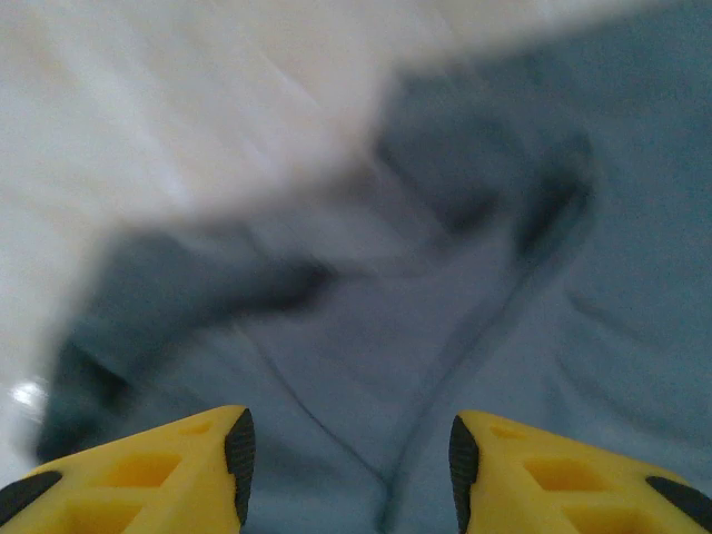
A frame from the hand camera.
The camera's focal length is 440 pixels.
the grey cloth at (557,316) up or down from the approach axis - down
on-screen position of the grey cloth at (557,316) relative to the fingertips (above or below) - above
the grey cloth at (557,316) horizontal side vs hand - right
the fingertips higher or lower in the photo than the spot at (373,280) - lower
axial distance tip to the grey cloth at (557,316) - 131 mm
